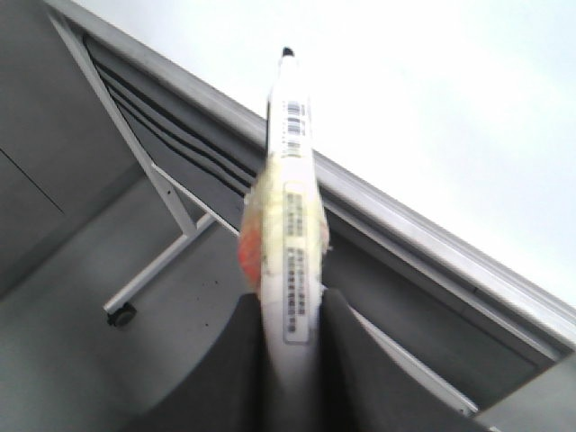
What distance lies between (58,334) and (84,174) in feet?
1.426

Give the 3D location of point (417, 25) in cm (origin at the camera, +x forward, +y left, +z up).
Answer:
(25.9, -7.3, 10.6)

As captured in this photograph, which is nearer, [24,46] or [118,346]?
[24,46]

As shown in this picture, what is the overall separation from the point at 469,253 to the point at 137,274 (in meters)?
1.125

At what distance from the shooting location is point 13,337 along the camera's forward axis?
1.195m

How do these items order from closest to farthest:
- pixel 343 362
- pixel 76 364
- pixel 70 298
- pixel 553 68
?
pixel 343 362, pixel 553 68, pixel 76 364, pixel 70 298

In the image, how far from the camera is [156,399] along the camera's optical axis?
1.062m

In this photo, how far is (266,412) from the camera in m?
0.088

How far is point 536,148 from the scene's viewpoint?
0.772 ft

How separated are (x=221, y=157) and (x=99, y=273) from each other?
2.909 feet

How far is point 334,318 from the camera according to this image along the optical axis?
0.319 ft

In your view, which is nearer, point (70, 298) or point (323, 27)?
point (323, 27)

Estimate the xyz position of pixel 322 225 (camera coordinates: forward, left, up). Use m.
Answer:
(0.116, -0.008, -0.005)

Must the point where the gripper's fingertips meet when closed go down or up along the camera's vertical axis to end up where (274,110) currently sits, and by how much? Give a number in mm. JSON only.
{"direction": "up", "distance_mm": 61}

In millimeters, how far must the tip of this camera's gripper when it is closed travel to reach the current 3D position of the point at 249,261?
21

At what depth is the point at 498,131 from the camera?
24.6 centimetres

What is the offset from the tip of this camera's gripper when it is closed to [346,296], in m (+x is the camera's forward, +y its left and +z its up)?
(0.501, -0.075, -0.094)

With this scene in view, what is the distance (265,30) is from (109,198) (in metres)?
1.151

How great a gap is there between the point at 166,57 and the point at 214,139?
0.136m

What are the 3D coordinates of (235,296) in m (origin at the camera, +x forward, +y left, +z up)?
(1.178, 0.151, -0.240)

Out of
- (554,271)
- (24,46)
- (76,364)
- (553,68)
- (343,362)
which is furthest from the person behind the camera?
(76,364)

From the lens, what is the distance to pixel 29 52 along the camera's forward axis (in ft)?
3.038

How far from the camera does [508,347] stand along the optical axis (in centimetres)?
39.9

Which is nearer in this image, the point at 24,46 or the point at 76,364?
the point at 24,46

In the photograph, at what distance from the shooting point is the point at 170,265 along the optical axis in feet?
4.106

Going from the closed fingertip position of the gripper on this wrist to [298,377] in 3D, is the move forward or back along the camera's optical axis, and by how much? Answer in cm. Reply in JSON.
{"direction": "back", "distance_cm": 2.8}

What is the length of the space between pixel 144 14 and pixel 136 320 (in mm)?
943
